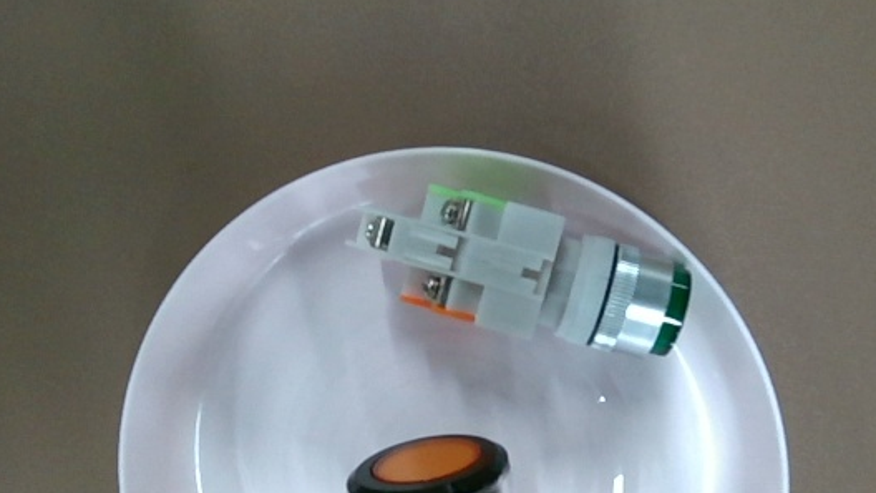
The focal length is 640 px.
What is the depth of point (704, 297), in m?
0.17
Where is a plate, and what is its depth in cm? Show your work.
Position in the image: (282, 366)
Edges: (125, 405), (773, 393)
Size in pixels = √((773 - 125)² + (405 - 393)²) = 648 px
Physical size ≈ 17.6 cm
Distance from the camera = focal length · physical size / size in pixels = 640 · 17.6 / 648 = 17.4 cm
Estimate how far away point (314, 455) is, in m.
0.20
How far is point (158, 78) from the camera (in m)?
0.19
